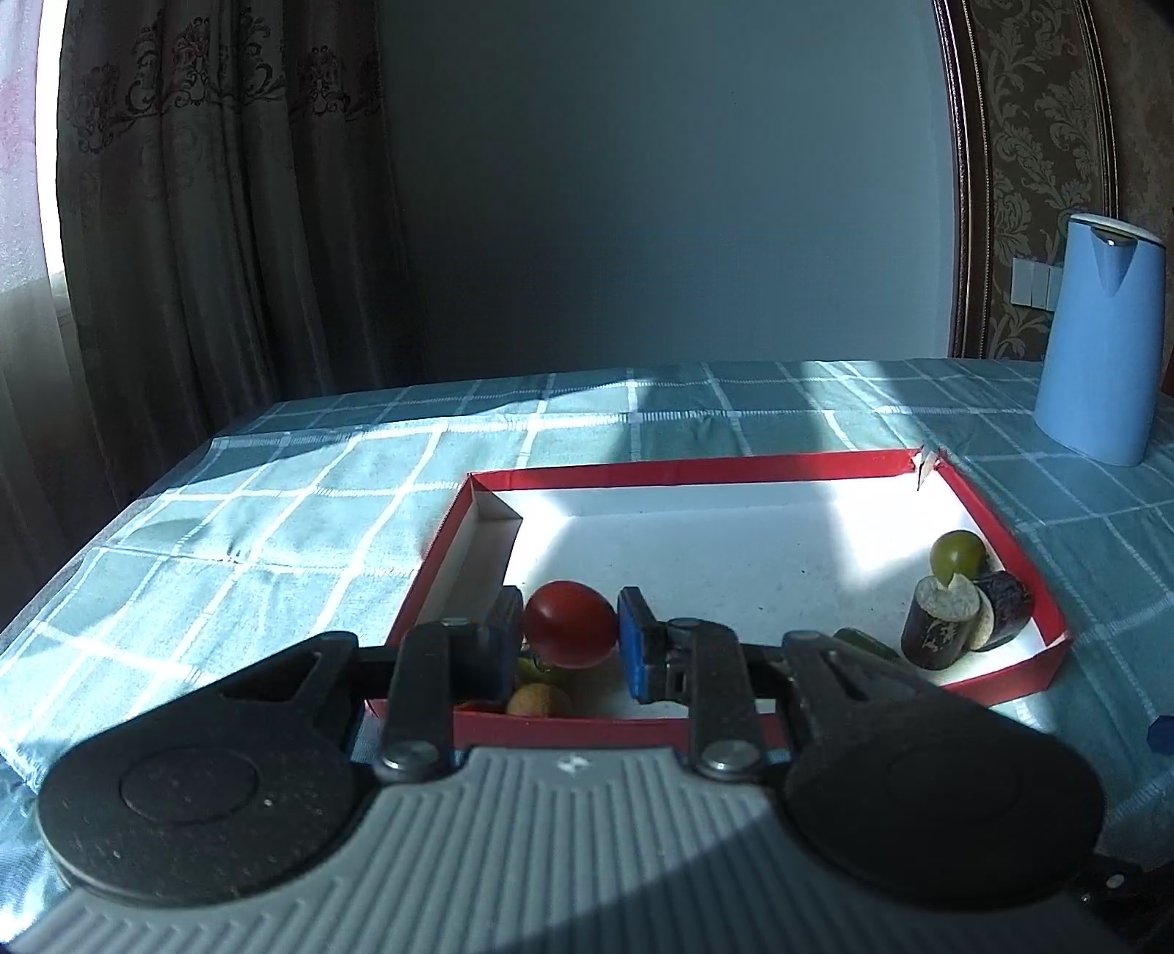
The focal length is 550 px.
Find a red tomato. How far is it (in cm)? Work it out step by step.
Pixel: (571, 624)
Edges: (571, 580), (571, 669)
Apparent size = 669 - 580 = 89 px
Real size ~ 2.5 cm
Distance from the camera = focal length * real size / apparent size = 550 * 2.5 / 89 = 15.4 cm
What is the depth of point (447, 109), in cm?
104.5
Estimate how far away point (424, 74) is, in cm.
101.5
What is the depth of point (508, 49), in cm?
94.8
